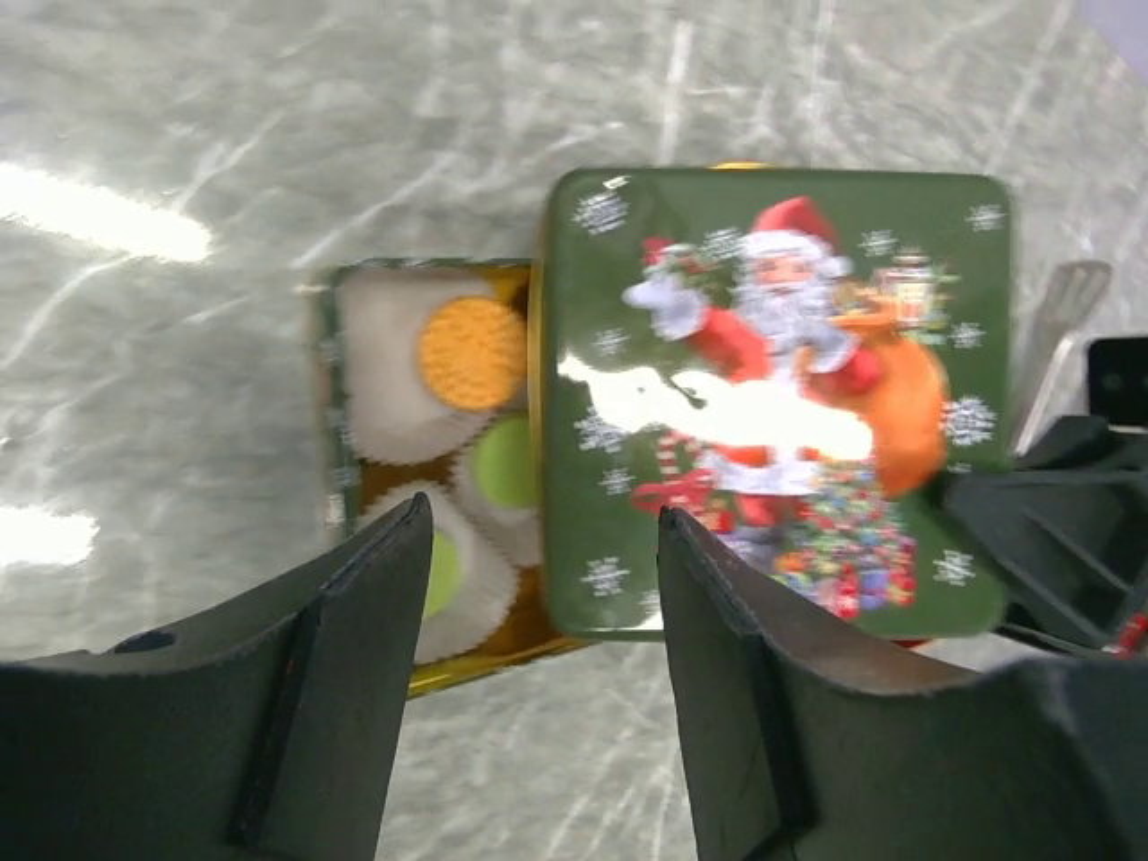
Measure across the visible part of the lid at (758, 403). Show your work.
Real size ~ 16.7 cm
Opposite edges: (537, 403), (1003, 403)
Size in pixels = 1003 - 537 = 466 px
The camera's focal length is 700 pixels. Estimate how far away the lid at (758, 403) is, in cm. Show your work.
Distance = focal length * real size / size in pixels = 700 * 16.7 / 466 = 25.1 cm
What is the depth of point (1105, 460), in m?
0.27
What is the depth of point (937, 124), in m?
0.46
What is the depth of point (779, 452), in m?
0.24
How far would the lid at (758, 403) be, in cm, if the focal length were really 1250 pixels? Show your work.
Distance = focal length * real size / size in pixels = 1250 * 16.7 / 466 = 44.8 cm
